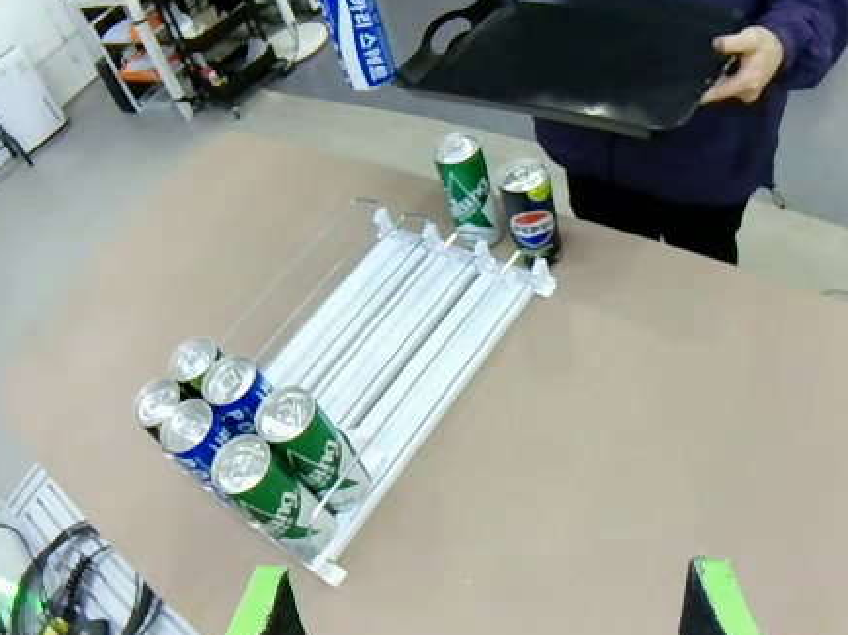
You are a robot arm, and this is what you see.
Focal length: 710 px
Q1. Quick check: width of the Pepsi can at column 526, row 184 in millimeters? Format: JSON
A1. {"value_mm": 51}

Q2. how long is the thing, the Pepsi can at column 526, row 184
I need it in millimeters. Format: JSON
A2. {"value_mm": 104}

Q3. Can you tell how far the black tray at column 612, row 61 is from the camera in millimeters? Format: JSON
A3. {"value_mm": 663}

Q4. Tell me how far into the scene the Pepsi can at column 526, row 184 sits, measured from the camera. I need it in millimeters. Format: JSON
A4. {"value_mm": 690}

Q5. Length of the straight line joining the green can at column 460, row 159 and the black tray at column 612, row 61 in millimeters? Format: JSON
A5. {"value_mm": 184}

